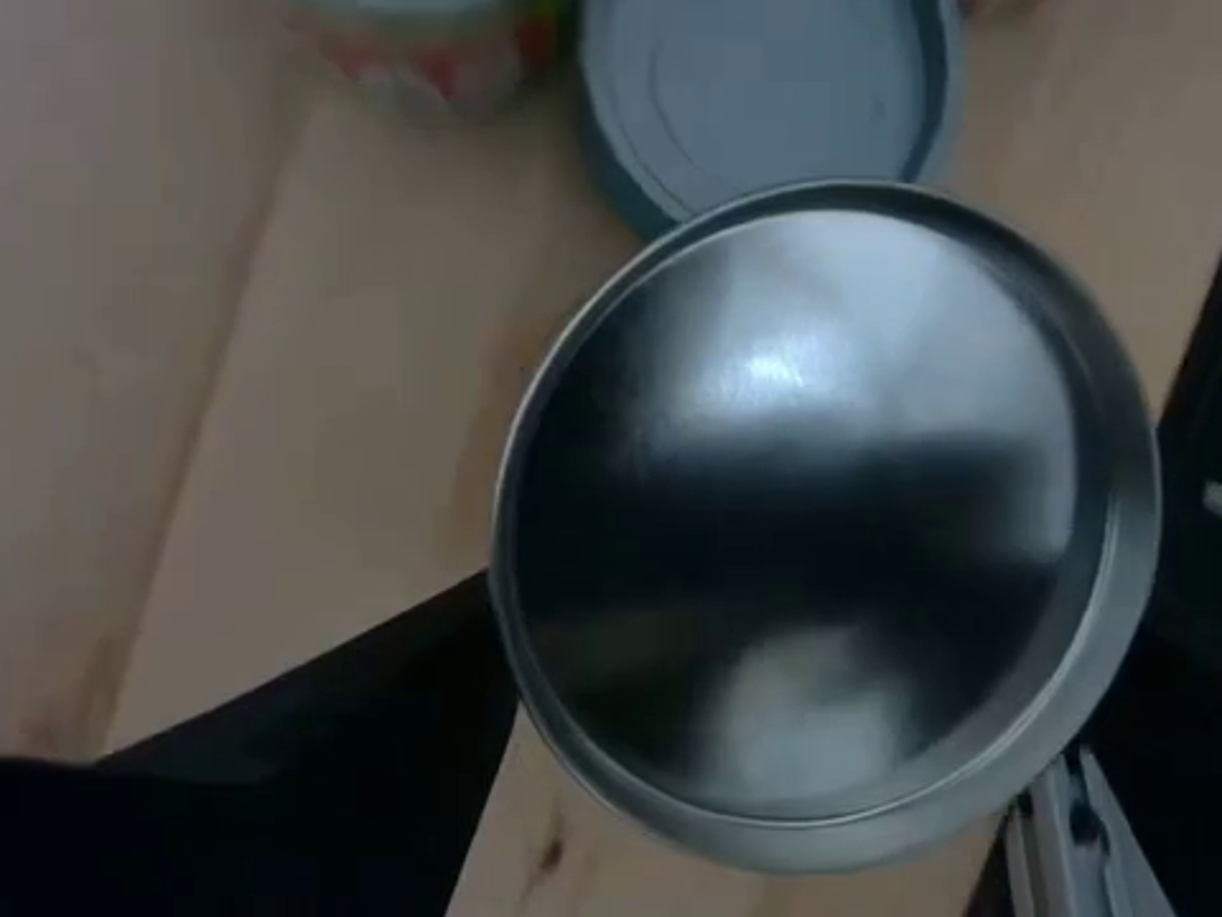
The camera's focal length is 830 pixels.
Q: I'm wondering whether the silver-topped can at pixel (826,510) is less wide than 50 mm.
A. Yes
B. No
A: B
